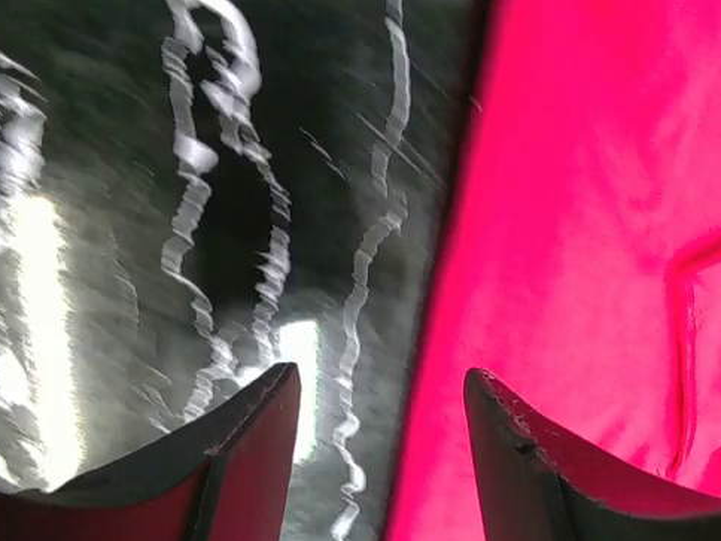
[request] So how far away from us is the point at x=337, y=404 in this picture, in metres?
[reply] About 0.187 m.
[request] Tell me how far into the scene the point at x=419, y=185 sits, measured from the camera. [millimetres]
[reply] About 172 mm.
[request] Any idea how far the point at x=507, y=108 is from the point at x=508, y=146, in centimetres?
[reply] approx 1.1 cm
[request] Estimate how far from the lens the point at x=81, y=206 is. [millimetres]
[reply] I'd estimate 150 mm.
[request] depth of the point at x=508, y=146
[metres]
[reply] It's 0.173 m away.
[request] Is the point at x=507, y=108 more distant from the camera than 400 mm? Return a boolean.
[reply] False
